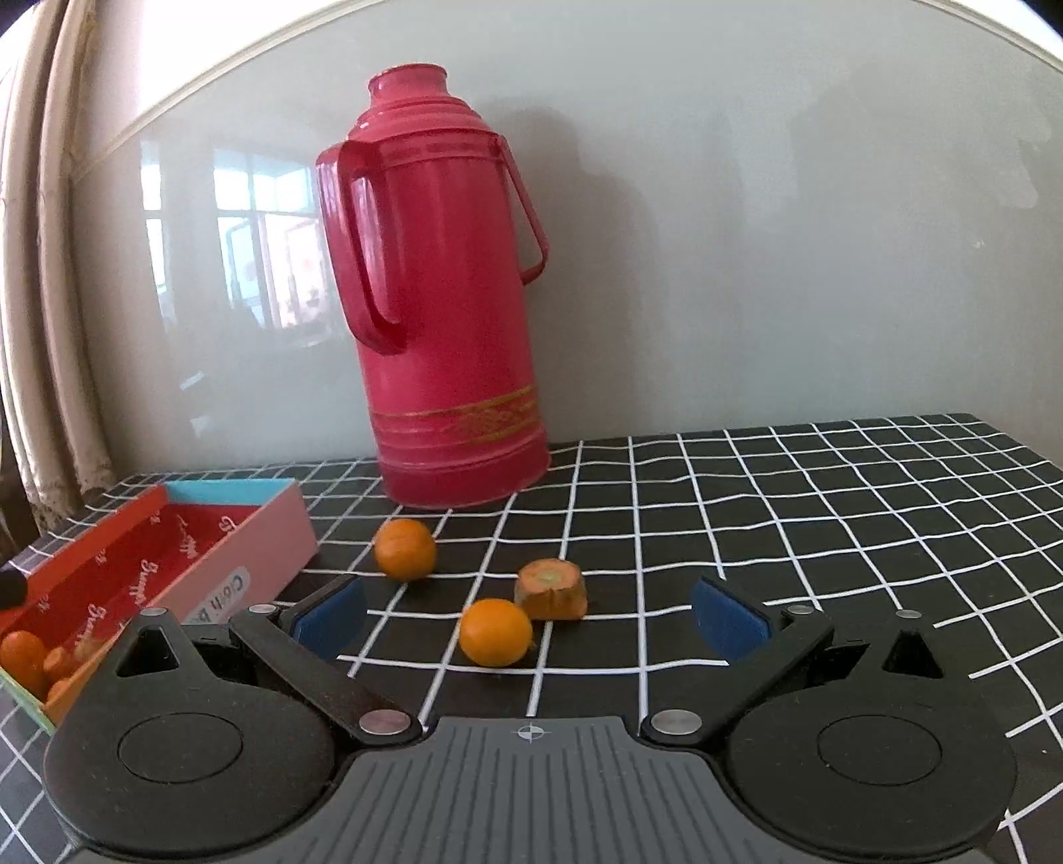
Query: Quick one: is the small orange located at column 404, row 547 under 5.4 centimeters wide?
Options: No | Yes
Result: Yes
Query: I'd like to know the distance between the small orange located at column 404, row 547 and the red flask located at column 415, row 199.
Options: 14.9 centimeters | 22.9 centimeters
Result: 22.9 centimeters
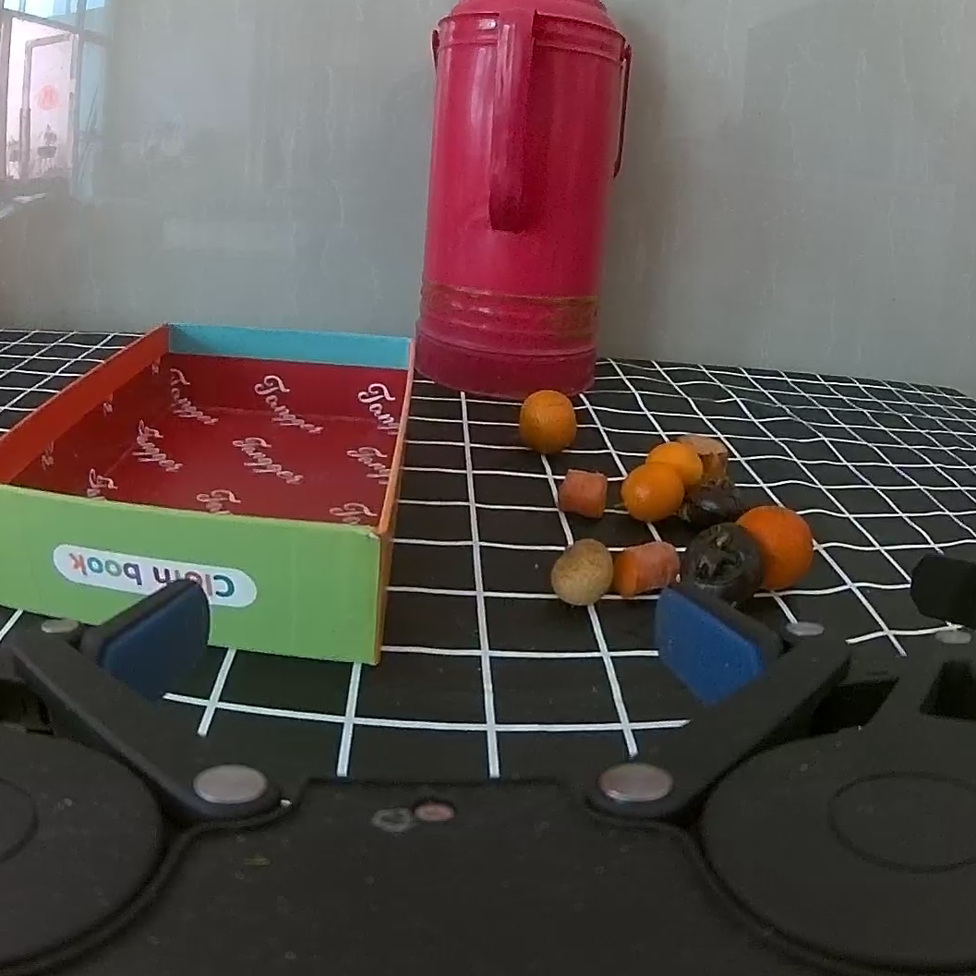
Query: Quick one: is the tangerine located at column 547, row 416 under 6 centimeters wide?
Options: No | Yes
Result: Yes
Query: I'd like to know the distance between the small potato located at column 583, row 571 and the white grid located at column 490, row 675.
Options: 0.7 centimeters | 1.4 centimeters | 2.9 centimeters | 6.0 centimeters
Result: 6.0 centimeters
